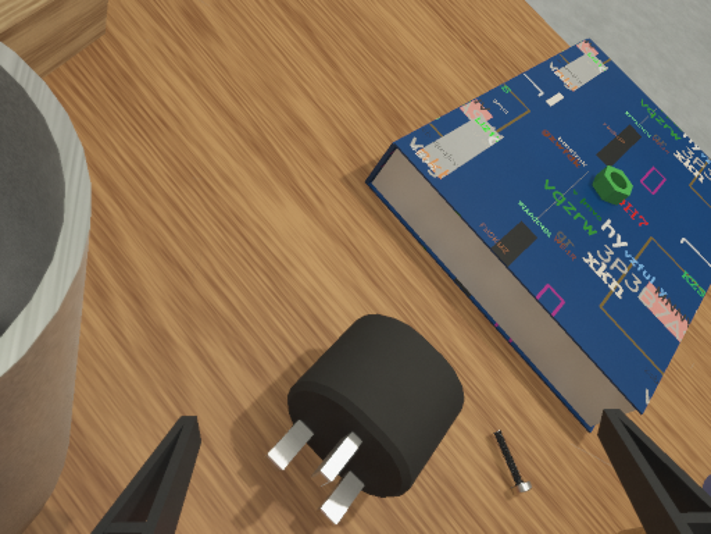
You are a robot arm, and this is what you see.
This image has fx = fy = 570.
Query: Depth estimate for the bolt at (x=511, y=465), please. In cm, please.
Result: 21.0 cm
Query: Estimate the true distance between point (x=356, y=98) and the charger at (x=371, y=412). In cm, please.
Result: 17.7 cm
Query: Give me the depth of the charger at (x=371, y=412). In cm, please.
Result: 15.8 cm
